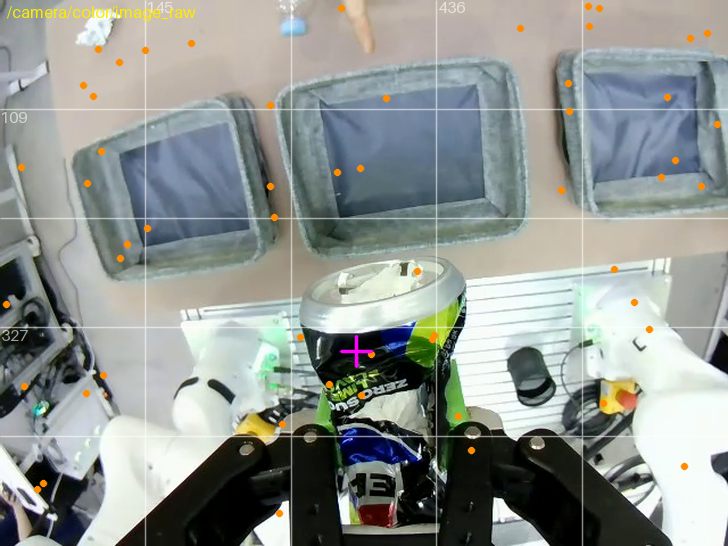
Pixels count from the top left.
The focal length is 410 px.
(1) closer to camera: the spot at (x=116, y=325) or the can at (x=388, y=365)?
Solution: The can at (x=388, y=365).
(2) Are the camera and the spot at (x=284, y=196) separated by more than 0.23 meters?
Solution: Yes.
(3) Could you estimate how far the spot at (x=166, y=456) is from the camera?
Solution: 0.510 meters.
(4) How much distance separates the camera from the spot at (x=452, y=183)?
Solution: 0.542 meters.
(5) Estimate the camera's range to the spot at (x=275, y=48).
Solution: 0.484 meters.
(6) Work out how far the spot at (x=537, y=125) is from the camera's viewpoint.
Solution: 0.500 meters.
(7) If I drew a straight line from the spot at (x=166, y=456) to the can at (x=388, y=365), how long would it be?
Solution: 0.552 meters.
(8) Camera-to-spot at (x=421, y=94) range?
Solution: 0.494 meters.
